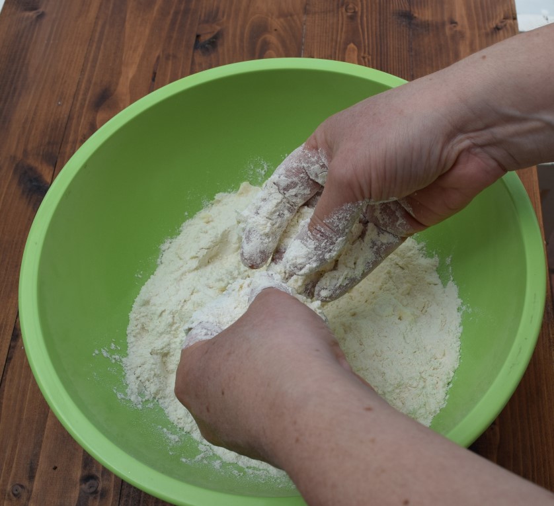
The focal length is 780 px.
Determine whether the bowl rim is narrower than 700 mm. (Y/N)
Y.
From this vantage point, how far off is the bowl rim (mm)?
463
